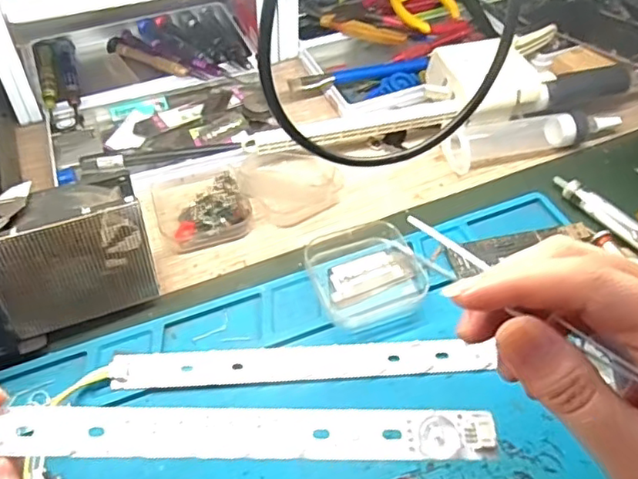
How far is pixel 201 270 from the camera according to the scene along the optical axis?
37.9 cm

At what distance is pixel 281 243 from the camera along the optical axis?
39.8cm

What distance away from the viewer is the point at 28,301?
12.14 inches

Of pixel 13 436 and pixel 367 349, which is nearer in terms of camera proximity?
pixel 13 436

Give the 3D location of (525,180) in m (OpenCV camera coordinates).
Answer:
(0.148, -0.043, 0.433)

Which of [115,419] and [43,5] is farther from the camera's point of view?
[43,5]

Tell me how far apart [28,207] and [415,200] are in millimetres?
254

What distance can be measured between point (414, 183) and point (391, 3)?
19.5 centimetres

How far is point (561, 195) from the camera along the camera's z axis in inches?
16.53

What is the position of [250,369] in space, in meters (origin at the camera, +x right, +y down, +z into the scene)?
(-0.037, 0.070, 0.327)

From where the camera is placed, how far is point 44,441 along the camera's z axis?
226mm

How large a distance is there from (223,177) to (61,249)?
140 mm

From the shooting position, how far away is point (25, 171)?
414 mm

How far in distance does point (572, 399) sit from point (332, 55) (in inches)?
16.12

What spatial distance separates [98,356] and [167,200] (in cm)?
12.4

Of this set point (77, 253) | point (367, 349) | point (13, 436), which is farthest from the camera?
point (367, 349)

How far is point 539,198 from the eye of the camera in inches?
16.29

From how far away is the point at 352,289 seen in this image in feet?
1.195

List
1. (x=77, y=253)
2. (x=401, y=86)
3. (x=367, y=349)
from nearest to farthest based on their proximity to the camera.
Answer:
(x=77, y=253) → (x=367, y=349) → (x=401, y=86)

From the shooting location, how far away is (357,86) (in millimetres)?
499

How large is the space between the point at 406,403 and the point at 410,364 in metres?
0.021

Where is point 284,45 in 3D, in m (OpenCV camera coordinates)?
(-0.030, -0.169, 0.506)

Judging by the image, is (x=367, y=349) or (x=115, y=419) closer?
(x=115, y=419)
